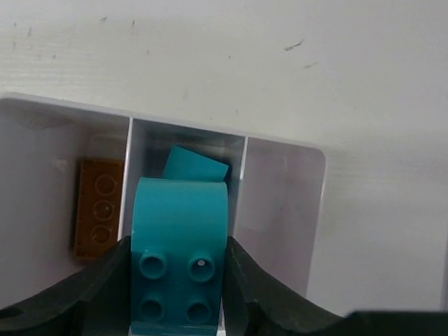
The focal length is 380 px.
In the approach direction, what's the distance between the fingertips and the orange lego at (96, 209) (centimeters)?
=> About 6.6 cm
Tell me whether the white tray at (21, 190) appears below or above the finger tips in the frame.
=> Above
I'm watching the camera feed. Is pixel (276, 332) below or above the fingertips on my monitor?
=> Below
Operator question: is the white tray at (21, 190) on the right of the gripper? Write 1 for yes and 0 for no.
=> 0
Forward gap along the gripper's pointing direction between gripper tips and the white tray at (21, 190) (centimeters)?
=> About 2.1 cm
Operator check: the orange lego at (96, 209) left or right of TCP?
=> Left
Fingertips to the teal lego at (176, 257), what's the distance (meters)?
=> About 0.016 m
